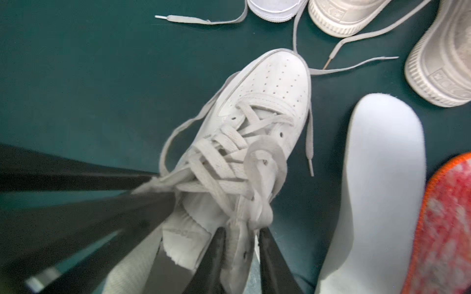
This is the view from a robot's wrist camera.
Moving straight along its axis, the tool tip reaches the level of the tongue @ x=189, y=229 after 0.011 m.
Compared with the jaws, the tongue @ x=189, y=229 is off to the left.
